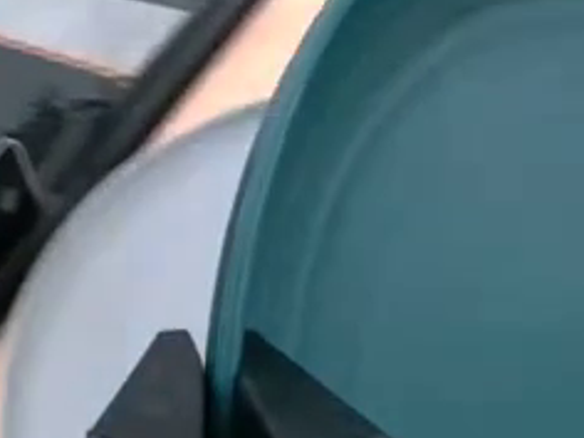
grey plate pixel: (x=87, y=342)
